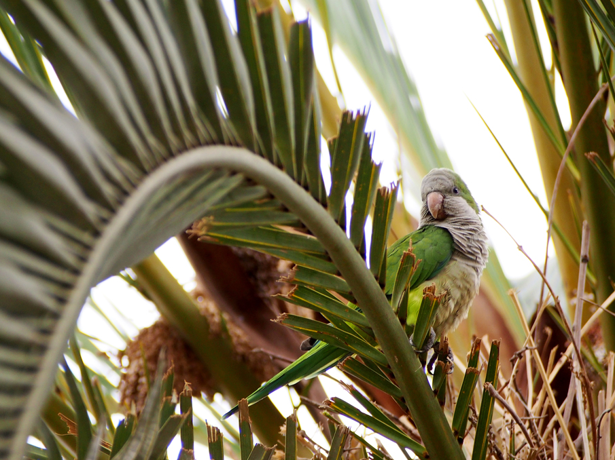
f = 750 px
Q1. At what distance from the camera does the surface at (135, 182) appear? No need to be exact.
A1. Close to 29cm.

Q2. Could you figure out which of the surface at (115, 199) and the green parrot is farther away?
A2. The green parrot is further.

Q3. How far away from the viewer does the surface at (132, 38) sit? No need to be exact.
A3. It's 30cm away.

Q4. What's the depth to the surface at (34, 106)? No need to be exact.
A4. The camera is 27cm from the surface at (34, 106).

